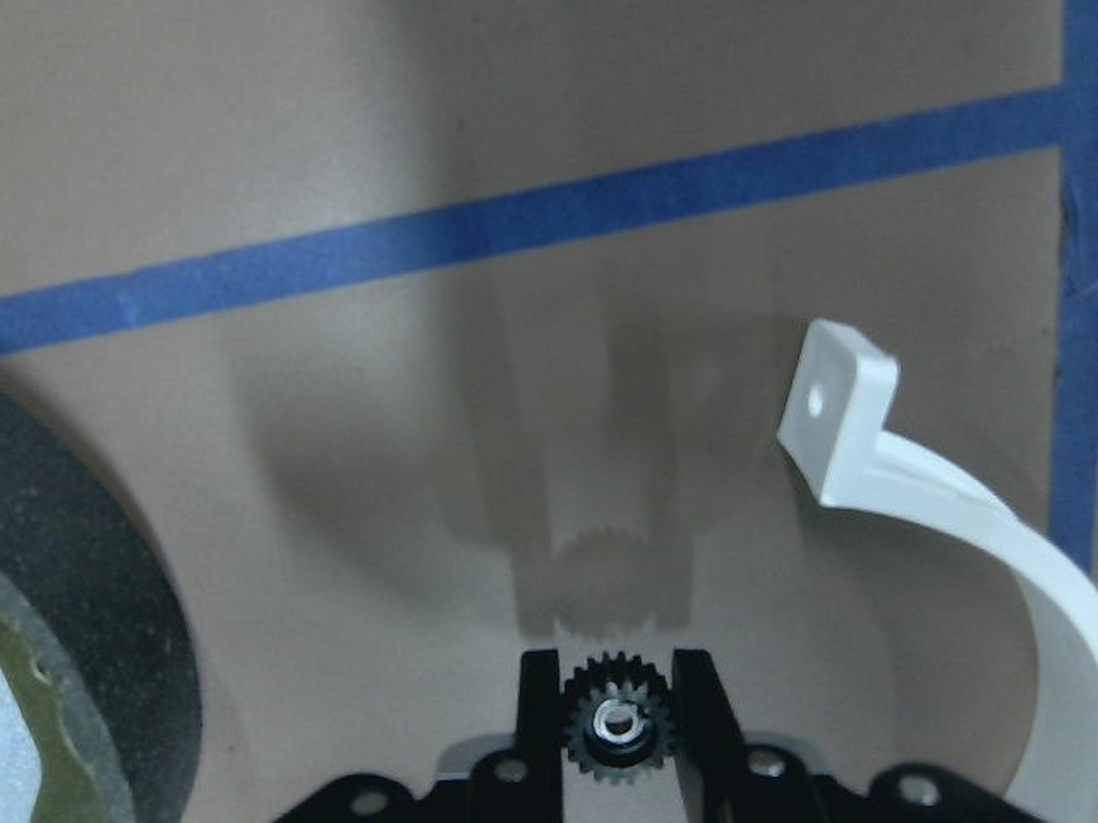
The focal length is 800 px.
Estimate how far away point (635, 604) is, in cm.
16.6
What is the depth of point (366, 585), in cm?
16.2
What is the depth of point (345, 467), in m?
0.153
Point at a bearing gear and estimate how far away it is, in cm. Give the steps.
Position in the image: (620, 727)
Edge pixels: (619, 654), (619, 780)
Apparent span = 780 − 654 = 126 px
Real span ≈ 2.2 cm
Depth = focal length × real span ÷ apparent span = 800 × 2.2 ÷ 126 = 14.0 cm
